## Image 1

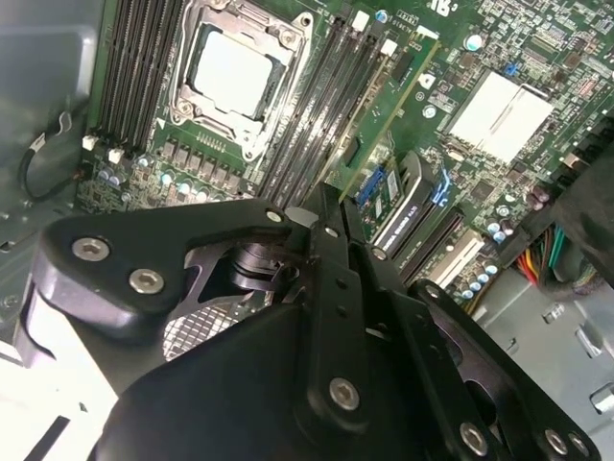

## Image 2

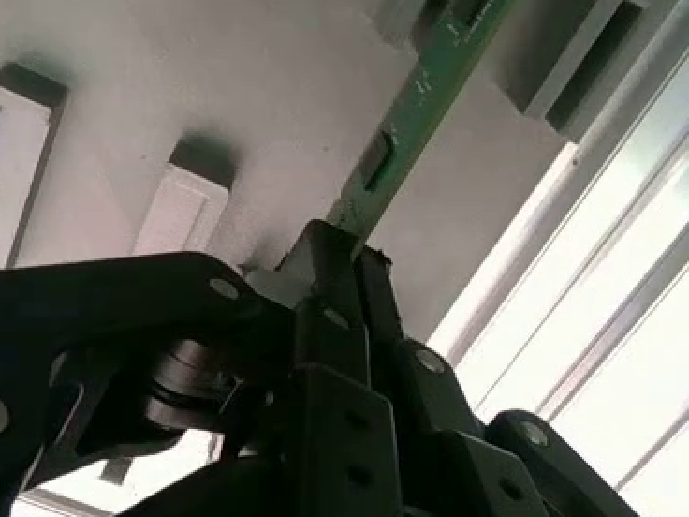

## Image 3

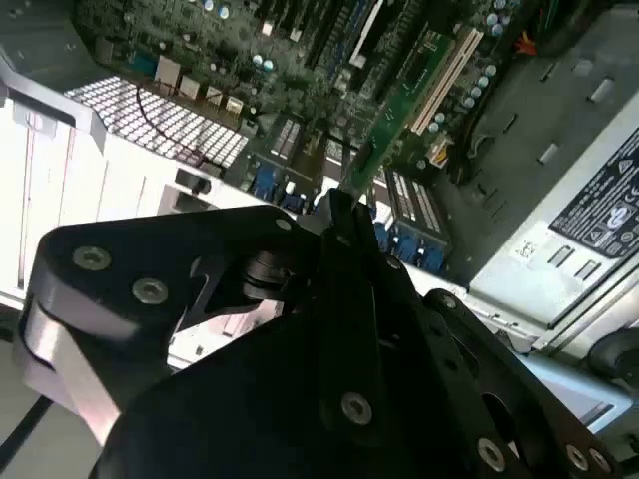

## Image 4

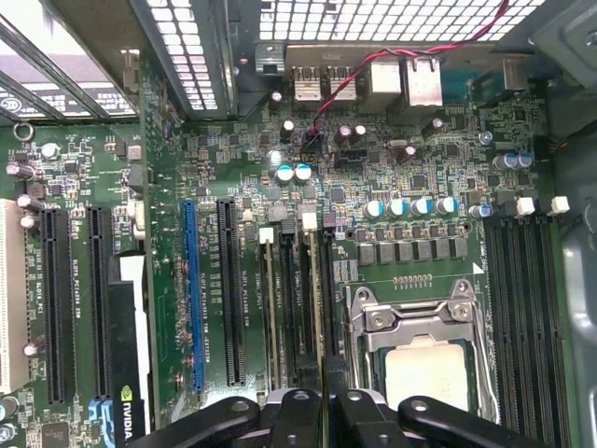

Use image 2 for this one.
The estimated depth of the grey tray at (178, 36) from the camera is 18.0 cm.
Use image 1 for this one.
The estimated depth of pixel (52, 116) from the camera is 24.6 cm.
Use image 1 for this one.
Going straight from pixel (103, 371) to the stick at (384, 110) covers 22.1 cm.
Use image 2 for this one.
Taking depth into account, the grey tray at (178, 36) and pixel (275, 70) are 2.5 cm apart.
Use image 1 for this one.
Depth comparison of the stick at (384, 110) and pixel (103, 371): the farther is the stick at (384, 110).
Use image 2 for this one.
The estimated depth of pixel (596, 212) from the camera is 21.4 cm.
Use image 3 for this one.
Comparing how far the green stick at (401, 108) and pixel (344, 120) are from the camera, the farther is pixel (344, 120).
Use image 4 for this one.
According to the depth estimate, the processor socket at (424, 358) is 18.8 cm from the camera.
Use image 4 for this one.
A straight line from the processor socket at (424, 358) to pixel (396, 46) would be 15.2 cm long.
